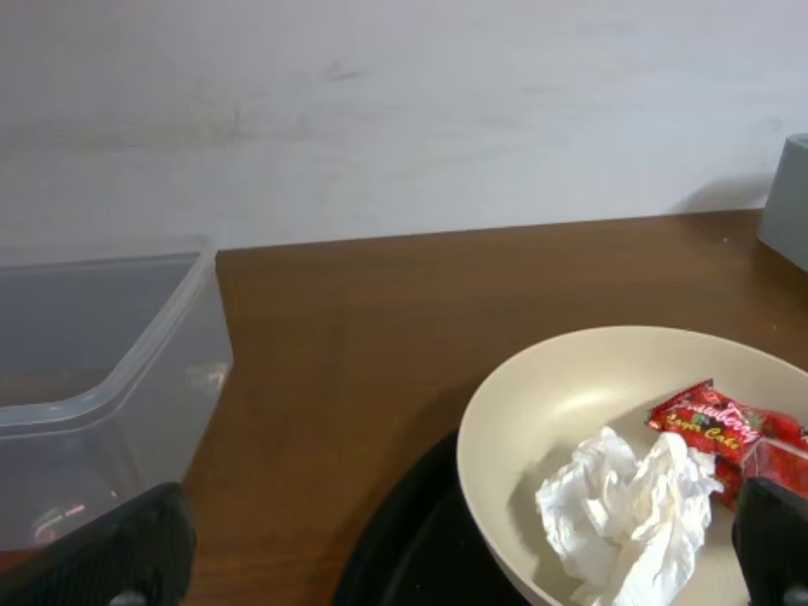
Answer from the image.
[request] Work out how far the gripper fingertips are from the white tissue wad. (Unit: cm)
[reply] 16.9
